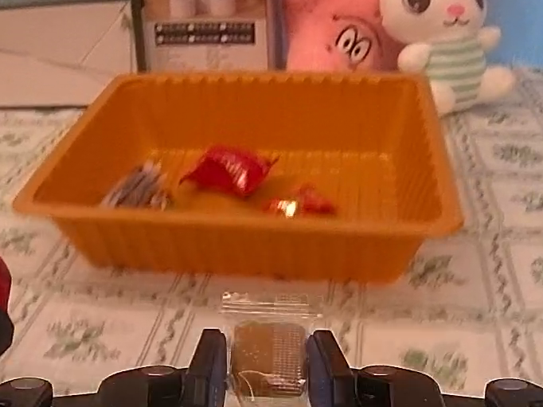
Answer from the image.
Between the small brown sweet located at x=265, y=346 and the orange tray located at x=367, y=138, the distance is 38.6 centimetres.
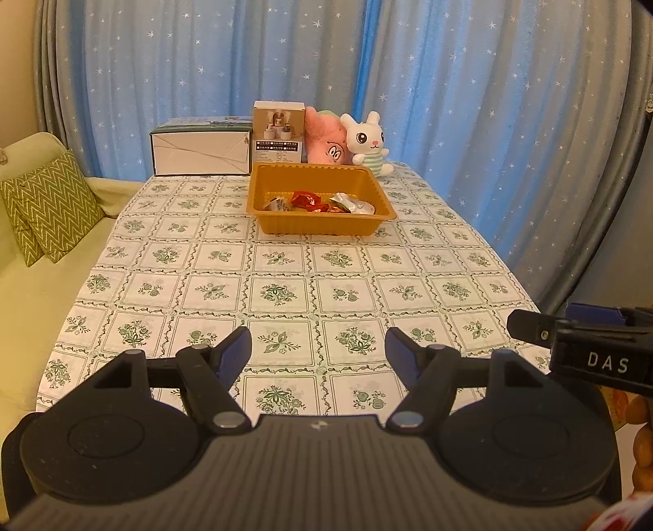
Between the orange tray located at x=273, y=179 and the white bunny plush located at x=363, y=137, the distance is 27.3 centimetres.
